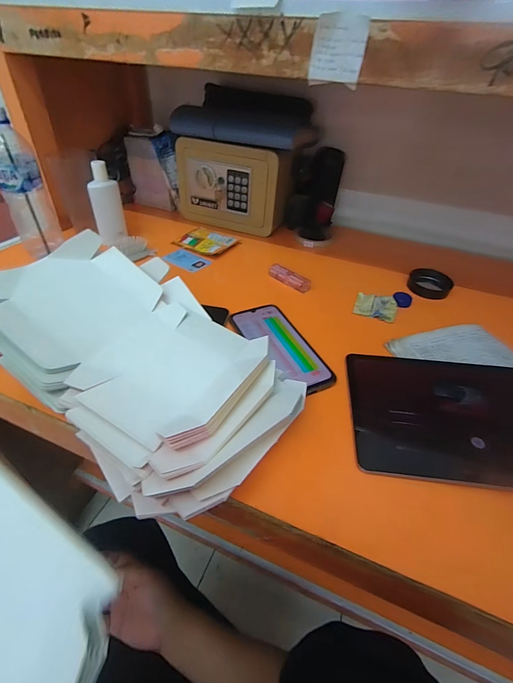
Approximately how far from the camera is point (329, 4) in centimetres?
33.3

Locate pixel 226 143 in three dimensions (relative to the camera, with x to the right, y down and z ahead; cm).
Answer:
(-5.7, -38.3, 63.1)

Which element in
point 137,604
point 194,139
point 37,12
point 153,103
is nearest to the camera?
point 137,604

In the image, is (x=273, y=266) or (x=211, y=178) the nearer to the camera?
(x=273, y=266)

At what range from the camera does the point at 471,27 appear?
312mm

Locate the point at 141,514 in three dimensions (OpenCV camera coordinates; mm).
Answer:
(-92, 139, 262)

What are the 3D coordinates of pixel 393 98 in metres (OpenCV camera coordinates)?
(0.282, -0.501, 0.675)

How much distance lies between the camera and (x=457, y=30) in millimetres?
316

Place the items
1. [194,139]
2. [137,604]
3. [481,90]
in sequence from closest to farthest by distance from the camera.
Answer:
[481,90] < [137,604] < [194,139]

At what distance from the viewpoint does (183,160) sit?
685 mm

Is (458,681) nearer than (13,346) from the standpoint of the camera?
No

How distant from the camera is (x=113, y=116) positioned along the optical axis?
763 millimetres

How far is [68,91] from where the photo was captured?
67.1 cm

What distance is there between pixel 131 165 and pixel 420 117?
641mm

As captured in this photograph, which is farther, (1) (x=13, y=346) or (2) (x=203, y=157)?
(2) (x=203, y=157)

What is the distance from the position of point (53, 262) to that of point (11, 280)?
5.4 centimetres

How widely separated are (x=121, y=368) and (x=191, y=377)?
3.15 inches

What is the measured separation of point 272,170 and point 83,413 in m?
0.548

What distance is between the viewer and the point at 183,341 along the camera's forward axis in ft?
1.318

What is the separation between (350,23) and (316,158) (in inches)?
14.67

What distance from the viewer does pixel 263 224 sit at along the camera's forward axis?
2.294 feet

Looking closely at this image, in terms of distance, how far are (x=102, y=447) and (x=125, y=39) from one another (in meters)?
0.509

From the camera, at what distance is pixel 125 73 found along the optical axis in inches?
28.85
